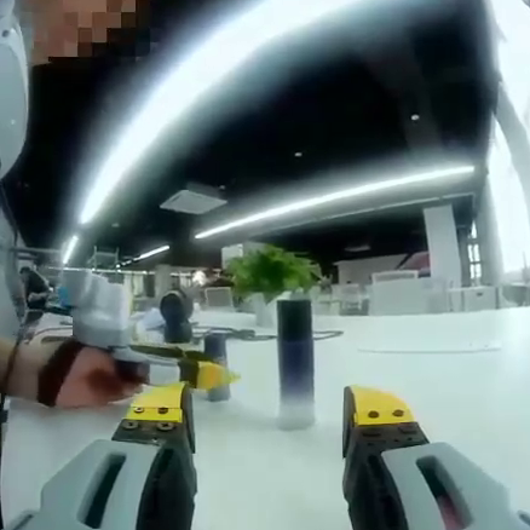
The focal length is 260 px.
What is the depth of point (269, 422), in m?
0.221
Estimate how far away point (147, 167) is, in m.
2.924
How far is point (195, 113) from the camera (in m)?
2.143
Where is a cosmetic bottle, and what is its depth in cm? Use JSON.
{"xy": [295, 362], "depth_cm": 21.0}
